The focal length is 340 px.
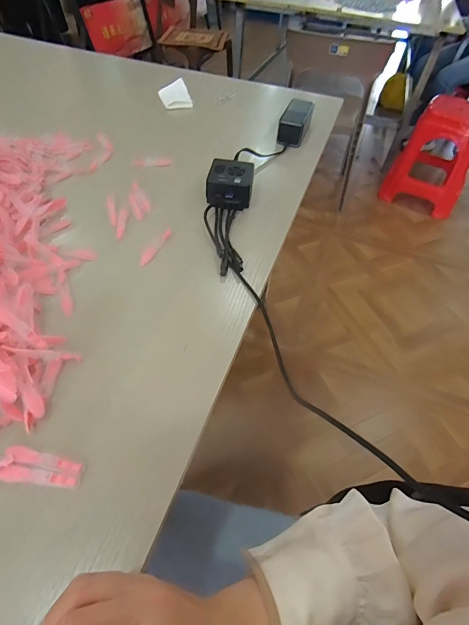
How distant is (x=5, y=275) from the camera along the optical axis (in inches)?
17.17

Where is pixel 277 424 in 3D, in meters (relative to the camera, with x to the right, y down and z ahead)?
(0.134, 0.350, 1.068)

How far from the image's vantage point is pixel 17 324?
377mm

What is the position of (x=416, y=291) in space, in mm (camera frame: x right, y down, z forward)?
(775, -88, 1452)

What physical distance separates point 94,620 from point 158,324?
0.289 meters

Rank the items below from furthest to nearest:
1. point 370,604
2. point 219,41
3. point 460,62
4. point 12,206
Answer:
1. point 219,41
2. point 460,62
3. point 12,206
4. point 370,604

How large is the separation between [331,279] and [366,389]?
1.684 feet

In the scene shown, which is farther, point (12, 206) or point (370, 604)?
point (12, 206)

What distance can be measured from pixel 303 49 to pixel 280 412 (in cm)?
151.7

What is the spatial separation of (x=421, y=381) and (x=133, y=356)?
1.152 m

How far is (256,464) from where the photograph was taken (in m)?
0.987

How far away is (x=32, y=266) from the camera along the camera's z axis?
46.3cm

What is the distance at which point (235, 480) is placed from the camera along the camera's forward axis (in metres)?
0.960

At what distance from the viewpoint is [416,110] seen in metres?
1.927

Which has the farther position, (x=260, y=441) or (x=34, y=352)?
(x=260, y=441)

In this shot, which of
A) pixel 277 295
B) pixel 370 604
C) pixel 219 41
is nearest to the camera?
pixel 370 604

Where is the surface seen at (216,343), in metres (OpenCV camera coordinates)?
(-0.022, 0.037, 0.418)

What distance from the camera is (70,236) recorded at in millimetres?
521

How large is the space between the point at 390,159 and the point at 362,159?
0.634 feet

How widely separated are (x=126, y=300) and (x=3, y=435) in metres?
0.199

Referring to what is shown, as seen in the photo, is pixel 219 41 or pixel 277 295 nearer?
pixel 277 295

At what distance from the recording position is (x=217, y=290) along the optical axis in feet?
1.549

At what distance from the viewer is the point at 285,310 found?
1442mm
